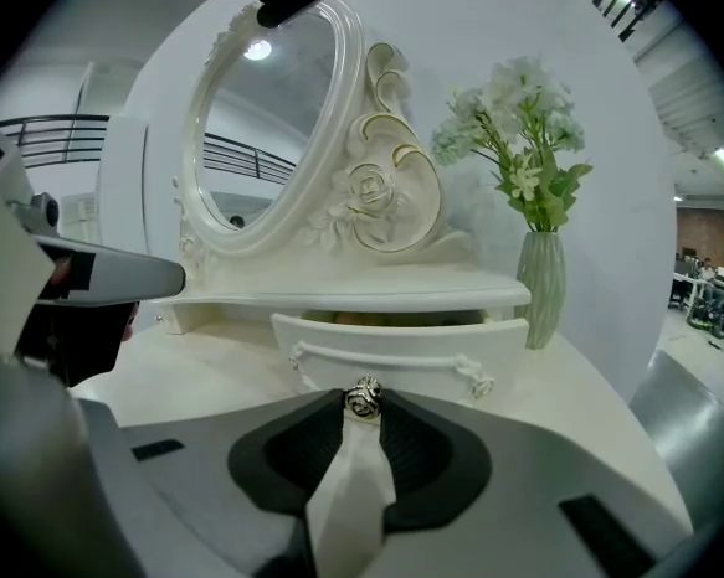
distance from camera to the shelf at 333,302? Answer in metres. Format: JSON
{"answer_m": 0.122}

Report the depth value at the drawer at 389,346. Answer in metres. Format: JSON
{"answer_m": 0.103}

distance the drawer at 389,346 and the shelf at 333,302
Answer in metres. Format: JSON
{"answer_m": 0.046}

